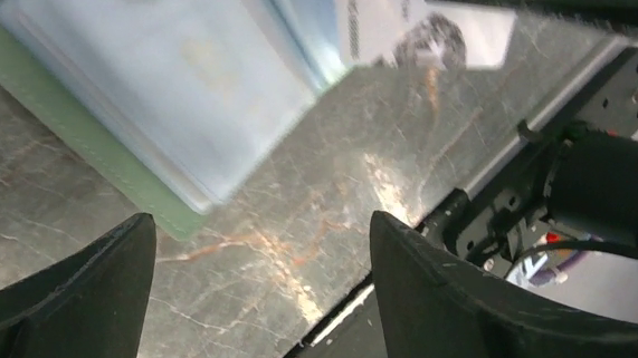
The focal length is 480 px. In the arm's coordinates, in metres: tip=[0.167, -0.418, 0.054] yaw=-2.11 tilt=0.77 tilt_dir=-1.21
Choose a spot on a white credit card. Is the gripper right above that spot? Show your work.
White credit card: pixel (402, 29)
Spot straight below the gripper: (218, 194)
Gap right in the image ≈ 0.052 m
Gap up in the image ≈ 0.058 m
Image right, in the arm's axes = (cos(yaw), sin(yaw)) = (cos(-2.11), sin(-2.11)) = (-0.513, -0.858)
Image up, in the arm's axes = (-sin(yaw), cos(yaw)) = (0.858, -0.513)
Move = gap right × image right + gap up × image up = 0.052 × (-0.513, -0.858) + 0.058 × (0.858, -0.513) = (0.023, -0.074) m
Target = tip + move = (0.167, -0.418) + (0.023, -0.074) = (0.190, -0.492) m
Distance to move = √(0.023² + (-0.074)²) = 0.077 m
Lined up (within 0.02 m)? 0.077 ≥ 0.02, so no
